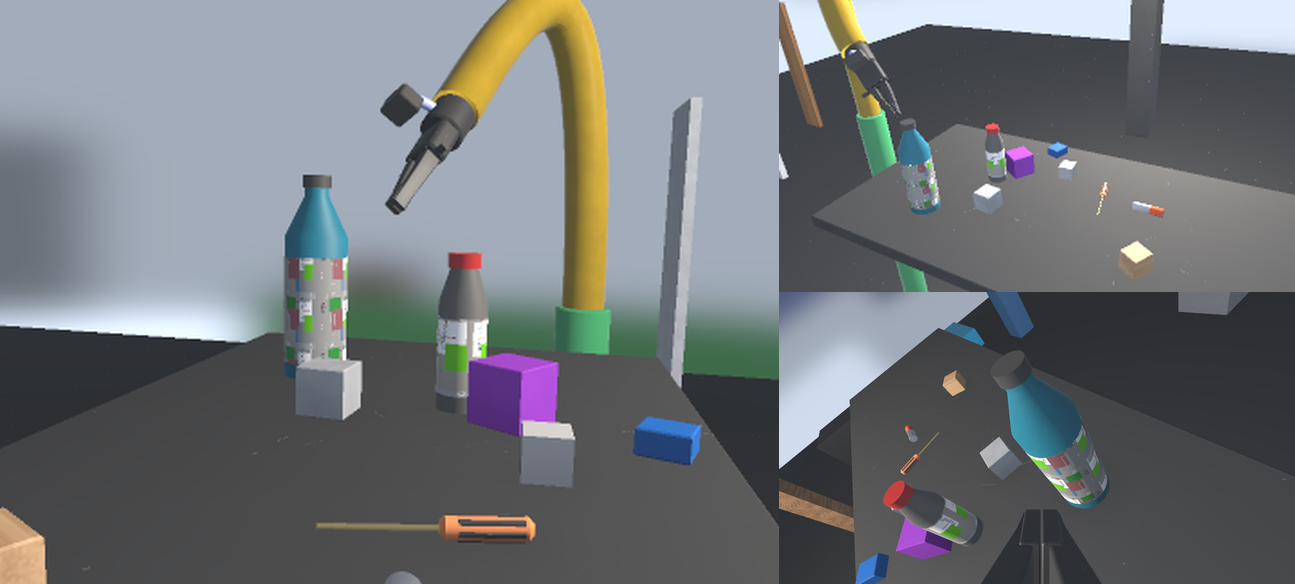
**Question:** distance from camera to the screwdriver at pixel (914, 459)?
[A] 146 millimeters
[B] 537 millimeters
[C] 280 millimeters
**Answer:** B

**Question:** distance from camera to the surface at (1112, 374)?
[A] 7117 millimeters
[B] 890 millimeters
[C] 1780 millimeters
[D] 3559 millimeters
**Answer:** C

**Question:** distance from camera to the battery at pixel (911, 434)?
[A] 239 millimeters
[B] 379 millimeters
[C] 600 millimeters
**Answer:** C

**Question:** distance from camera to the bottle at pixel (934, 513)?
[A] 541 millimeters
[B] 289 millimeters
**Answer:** B

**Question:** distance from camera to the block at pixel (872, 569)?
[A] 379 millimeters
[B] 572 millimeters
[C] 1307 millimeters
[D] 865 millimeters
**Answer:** A

